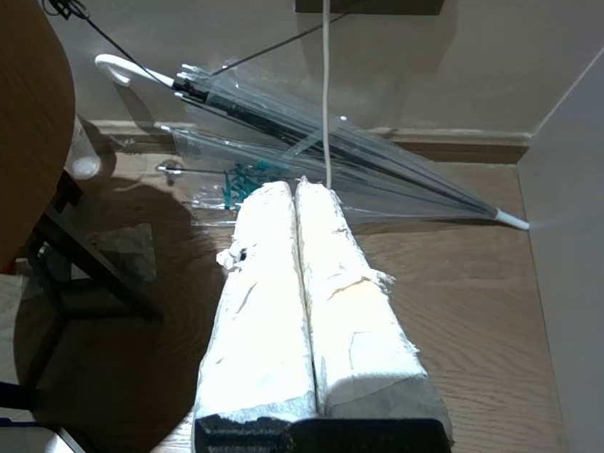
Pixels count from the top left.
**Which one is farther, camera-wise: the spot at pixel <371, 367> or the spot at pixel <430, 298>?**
the spot at pixel <430, 298>

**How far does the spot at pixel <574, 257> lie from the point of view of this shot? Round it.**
approximately 0.69 meters

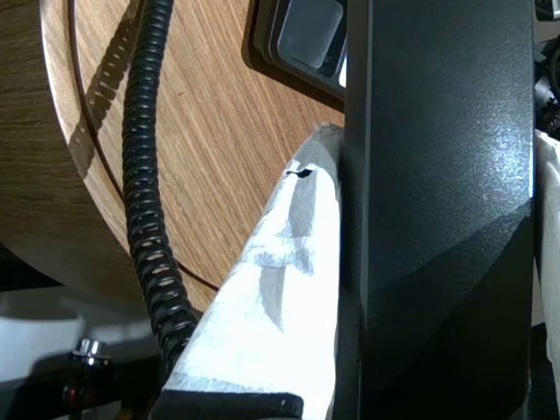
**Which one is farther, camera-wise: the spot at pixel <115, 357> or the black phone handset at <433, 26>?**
the spot at pixel <115, 357>

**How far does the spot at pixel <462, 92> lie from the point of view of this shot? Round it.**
approximately 0.10 meters

